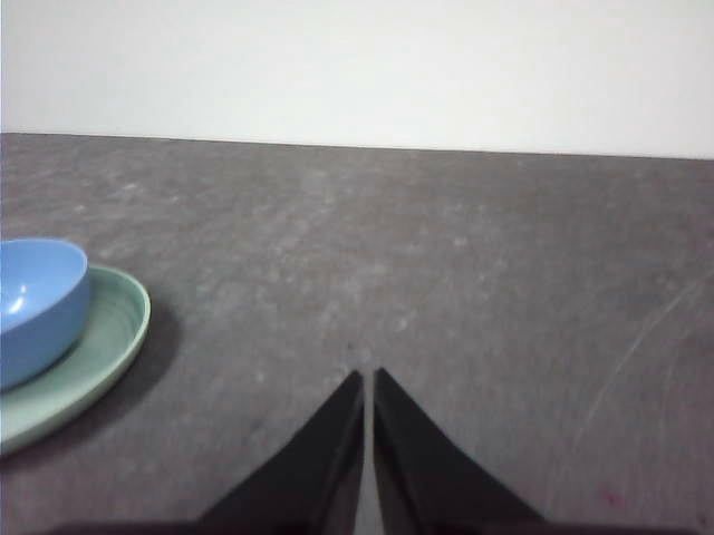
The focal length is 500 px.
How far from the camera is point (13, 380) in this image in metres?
0.287

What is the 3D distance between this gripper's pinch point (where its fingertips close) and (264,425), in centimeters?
17.8

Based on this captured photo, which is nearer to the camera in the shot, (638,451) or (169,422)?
(638,451)

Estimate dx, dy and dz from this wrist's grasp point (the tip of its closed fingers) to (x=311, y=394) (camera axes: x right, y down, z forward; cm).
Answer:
(-3.3, 4.7, 17.8)

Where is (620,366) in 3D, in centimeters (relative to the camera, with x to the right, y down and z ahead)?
(15.8, 6.2, 31.4)

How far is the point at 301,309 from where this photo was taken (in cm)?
37.8

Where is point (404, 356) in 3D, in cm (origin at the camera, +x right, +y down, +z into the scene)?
(2.5, 5.9, 32.8)

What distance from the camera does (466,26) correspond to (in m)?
0.623

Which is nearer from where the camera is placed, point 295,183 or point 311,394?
point 311,394

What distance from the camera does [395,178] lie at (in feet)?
2.016

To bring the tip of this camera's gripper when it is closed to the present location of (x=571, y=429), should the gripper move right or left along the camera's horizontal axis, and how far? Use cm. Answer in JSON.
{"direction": "right", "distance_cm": 11.0}

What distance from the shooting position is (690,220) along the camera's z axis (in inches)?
19.22

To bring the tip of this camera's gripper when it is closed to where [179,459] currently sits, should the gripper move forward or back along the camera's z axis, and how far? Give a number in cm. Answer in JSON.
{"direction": "forward", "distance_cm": 14.0}

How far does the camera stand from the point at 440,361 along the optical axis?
0.323m

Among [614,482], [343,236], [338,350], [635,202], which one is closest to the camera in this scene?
[614,482]

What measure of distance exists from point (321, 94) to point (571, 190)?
358 millimetres

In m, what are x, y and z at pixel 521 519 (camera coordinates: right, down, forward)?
(0.020, 0.033, 0.066)

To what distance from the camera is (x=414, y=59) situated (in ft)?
2.149

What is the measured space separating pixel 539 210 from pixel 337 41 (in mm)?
353

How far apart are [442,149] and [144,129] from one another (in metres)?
0.463

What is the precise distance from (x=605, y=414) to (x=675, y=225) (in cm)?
28.0

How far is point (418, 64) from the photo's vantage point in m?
0.657

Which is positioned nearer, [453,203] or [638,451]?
[638,451]

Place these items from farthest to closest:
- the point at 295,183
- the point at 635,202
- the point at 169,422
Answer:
the point at 295,183 → the point at 635,202 → the point at 169,422

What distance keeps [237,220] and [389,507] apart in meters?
0.456

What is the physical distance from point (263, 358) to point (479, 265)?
19.9cm

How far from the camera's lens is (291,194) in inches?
22.87
